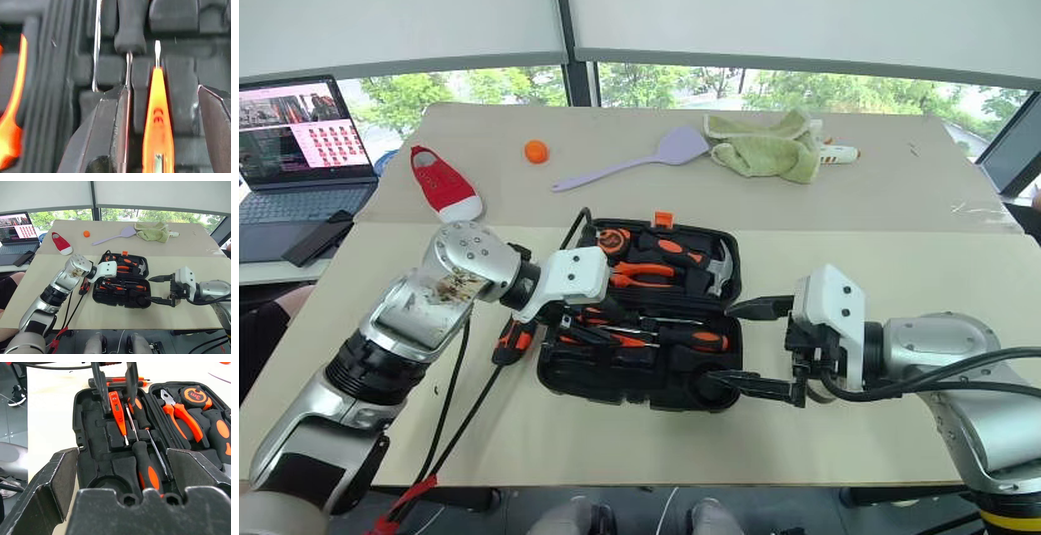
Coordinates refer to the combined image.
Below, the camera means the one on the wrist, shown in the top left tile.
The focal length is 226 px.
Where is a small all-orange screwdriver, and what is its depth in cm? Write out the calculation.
Position in the image: (157, 132)
Edges: (145, 126), (171, 126)
Apparent size = 171 - 145 = 26 px
Actual size ~ 1.5 cm
Depth = focal length * actual size / apparent size = 226 * 1.5 / 26 = 13.0 cm
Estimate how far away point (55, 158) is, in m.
0.129
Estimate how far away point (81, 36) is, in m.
0.159
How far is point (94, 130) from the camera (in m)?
0.095
